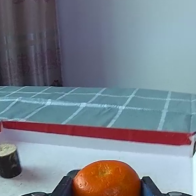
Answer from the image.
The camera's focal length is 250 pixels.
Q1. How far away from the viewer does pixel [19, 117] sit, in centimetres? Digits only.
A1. 52.0

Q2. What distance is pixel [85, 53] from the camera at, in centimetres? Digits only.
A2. 139.9

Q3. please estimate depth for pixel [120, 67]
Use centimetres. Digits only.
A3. 129.9

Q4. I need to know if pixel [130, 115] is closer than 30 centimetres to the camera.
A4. no

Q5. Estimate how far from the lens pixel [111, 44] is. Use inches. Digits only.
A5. 50.8

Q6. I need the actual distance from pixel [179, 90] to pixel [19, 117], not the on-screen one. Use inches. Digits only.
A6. 33.0

